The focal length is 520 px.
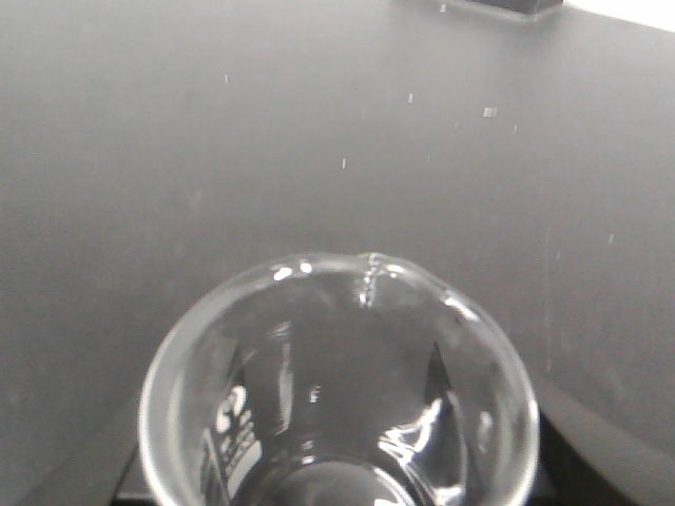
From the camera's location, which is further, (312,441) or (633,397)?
(633,397)

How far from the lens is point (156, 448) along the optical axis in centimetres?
7.4

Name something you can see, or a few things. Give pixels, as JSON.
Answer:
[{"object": "clear glass beaker", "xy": [338, 389]}]

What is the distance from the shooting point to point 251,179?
24.6cm

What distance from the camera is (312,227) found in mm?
220

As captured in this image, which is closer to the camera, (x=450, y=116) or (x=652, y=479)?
(x=652, y=479)

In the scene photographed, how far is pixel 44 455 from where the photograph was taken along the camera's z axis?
0.417 feet

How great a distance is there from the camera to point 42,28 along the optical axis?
374 mm

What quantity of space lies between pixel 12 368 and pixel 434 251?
0.15 meters

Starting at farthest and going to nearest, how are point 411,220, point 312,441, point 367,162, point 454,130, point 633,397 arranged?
point 454,130, point 367,162, point 411,220, point 633,397, point 312,441

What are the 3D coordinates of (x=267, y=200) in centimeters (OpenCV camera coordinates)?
(-3.1, -1.5, 23.3)

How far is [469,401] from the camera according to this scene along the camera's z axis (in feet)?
0.32

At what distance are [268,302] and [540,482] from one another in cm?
5.6

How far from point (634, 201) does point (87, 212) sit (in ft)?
0.84

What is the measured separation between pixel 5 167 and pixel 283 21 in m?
0.29

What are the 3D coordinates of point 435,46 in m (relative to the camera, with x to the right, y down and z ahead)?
(0.083, -0.160, 0.445)

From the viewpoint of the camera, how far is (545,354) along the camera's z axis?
174 mm

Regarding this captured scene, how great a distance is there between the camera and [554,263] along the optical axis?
218 mm
